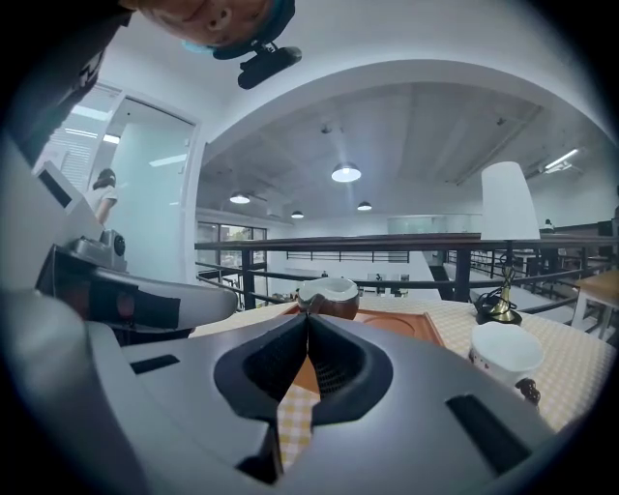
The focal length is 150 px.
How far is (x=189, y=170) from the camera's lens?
42.48 inches

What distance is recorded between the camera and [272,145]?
2.842 meters

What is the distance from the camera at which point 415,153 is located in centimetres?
291.9

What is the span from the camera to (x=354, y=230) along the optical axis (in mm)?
5406

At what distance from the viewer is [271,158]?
3.278 meters

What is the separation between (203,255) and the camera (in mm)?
4335

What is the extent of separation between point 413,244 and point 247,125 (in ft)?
5.254

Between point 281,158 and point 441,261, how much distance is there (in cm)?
575.5

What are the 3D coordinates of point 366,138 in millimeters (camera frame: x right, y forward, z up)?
(1190, 2689, 2375)

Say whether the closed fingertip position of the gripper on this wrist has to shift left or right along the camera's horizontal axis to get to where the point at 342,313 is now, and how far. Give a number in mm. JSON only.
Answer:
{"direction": "right", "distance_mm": 47}

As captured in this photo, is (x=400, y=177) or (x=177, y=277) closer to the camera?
(x=177, y=277)

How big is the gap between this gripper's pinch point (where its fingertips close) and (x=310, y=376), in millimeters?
125

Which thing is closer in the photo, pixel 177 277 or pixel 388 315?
pixel 388 315

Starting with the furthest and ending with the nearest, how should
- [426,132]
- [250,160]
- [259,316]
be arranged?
[250,160], [426,132], [259,316]

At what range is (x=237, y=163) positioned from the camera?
10.892 ft

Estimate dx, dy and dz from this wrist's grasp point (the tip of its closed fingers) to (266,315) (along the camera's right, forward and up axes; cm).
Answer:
(-11.7, 25.9, -13.7)

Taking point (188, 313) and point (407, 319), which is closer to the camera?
point (188, 313)

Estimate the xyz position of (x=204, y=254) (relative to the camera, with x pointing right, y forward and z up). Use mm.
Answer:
(-3711, 4365, -300)

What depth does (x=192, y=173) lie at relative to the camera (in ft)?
3.658

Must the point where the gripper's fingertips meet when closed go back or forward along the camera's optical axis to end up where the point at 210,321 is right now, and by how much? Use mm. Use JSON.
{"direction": "back", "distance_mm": 26}

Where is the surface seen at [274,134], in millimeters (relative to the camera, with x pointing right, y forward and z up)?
(-782, 2530, 2295)

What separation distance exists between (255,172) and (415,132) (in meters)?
4.188

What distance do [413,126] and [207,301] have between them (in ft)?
12.712

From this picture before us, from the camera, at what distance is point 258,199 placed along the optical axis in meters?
4.093

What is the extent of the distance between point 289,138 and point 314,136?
0.538m

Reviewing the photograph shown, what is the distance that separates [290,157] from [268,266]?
426.8cm

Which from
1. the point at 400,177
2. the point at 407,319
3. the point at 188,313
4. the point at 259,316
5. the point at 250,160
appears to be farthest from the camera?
the point at 400,177
